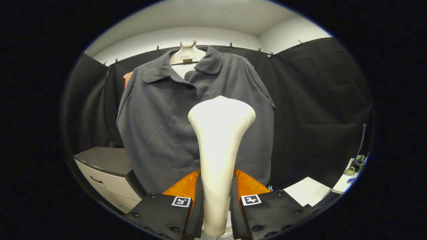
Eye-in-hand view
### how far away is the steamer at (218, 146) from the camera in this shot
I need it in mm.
124 mm

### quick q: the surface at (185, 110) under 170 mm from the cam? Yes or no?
no

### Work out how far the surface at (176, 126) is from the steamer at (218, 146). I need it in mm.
160 mm

